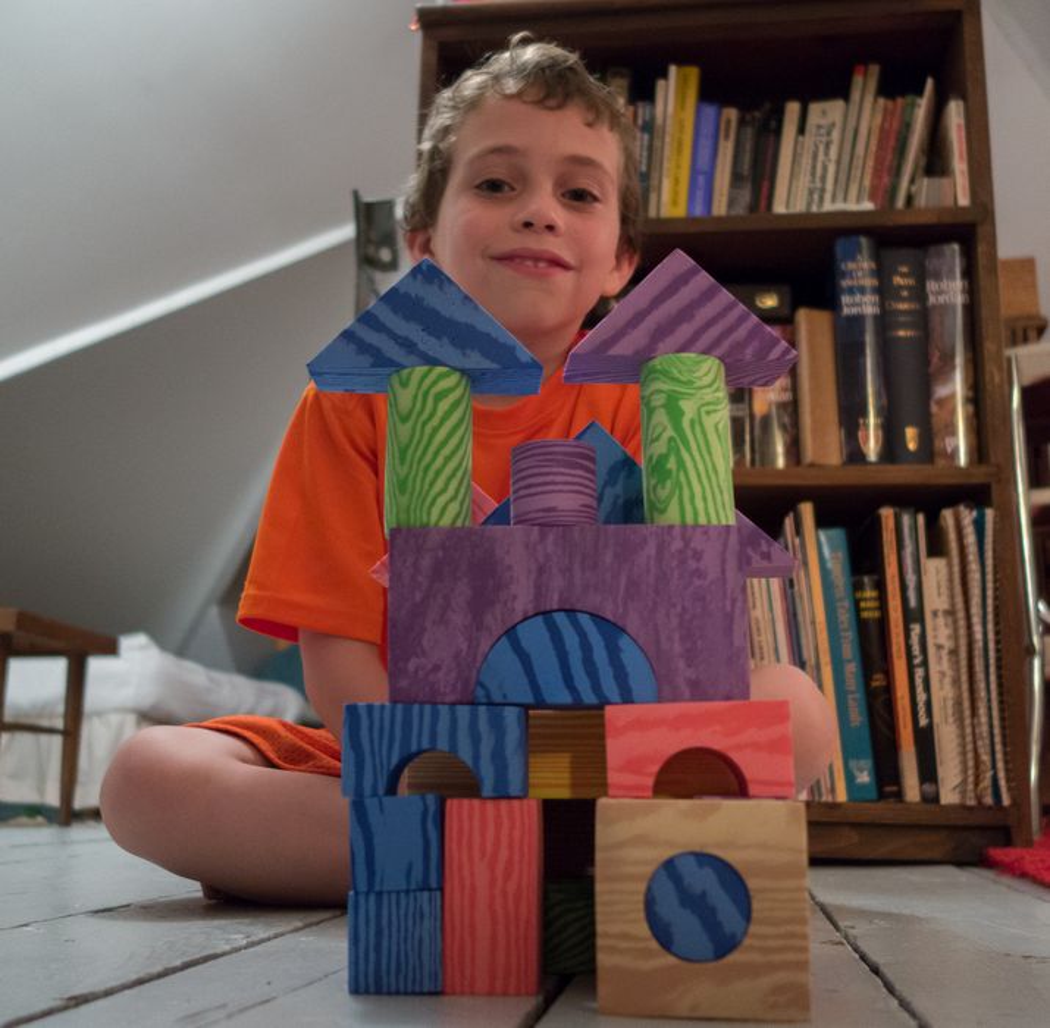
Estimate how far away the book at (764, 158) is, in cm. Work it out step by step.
Endpoints: (772, 104), (759, 213)
Real span ~ 16.2 cm
Apparent span = sqrt((772 - 759)**2 + (213 - 104)**2) = 110 px
Focal length ~ 1130 px
Depth = focal length * real span / apparent span = 1130 * 16.2 / 110 = 166.4 cm
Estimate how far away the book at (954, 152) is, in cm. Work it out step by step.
Endpoints: (952, 98), (958, 206)
Real span ~ 15.3 cm
Apparent span = sqrt((958 - 952)**2 + (206 - 98)**2) = 108 px
Depth = focal length * real span / apparent span = 1130 * 15.3 / 108 = 160.1 cm
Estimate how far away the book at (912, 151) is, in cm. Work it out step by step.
Endpoints: (933, 78), (902, 208)
Real span ~ 19.3 cm
Apparent span = sqrt((933 - 902)**2 + (208 - 78)**2) = 134 px
Depth = focal length * real span / apparent span = 1130 * 19.3 / 134 = 162.8 cm
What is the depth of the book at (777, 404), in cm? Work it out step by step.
Endpoints: (772, 326), (775, 469)
Real span ~ 20.3 cm
Apparent span = sqrt((775 - 772)**2 + (469 - 326)**2) = 143 px
Depth = focal length * real span / apparent span = 1130 * 20.3 / 143 = 160.4 cm
